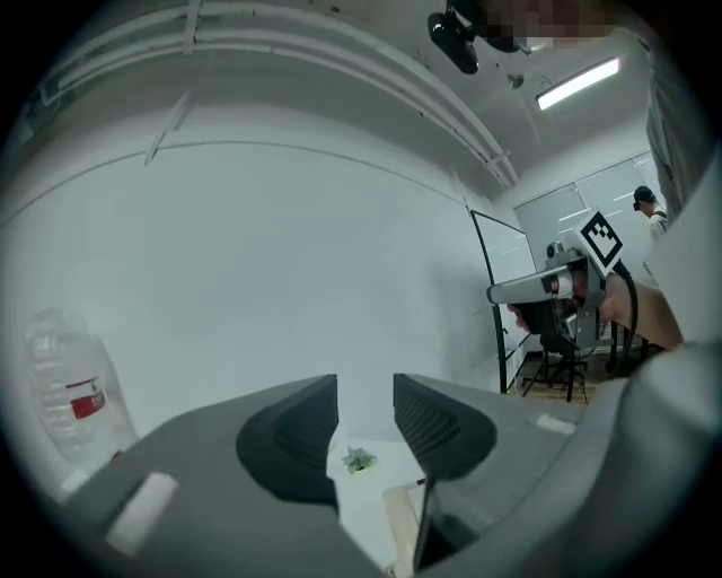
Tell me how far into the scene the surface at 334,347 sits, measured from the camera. Looks like 63.0 cm.
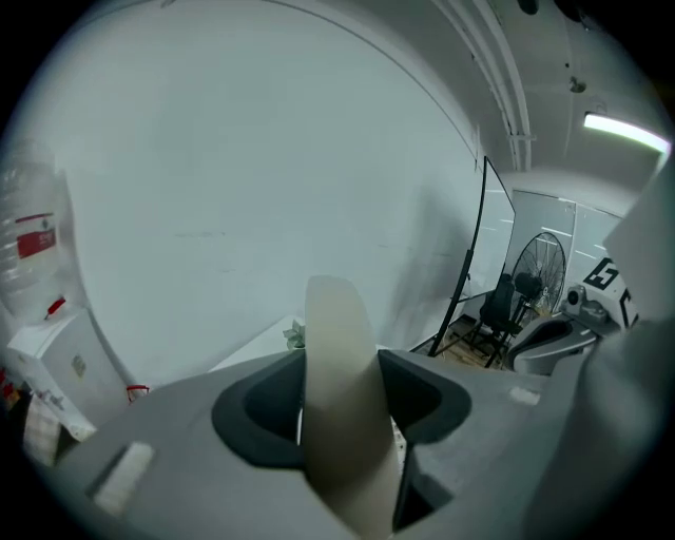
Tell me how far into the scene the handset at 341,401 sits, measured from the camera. Looks like 7.4 cm.
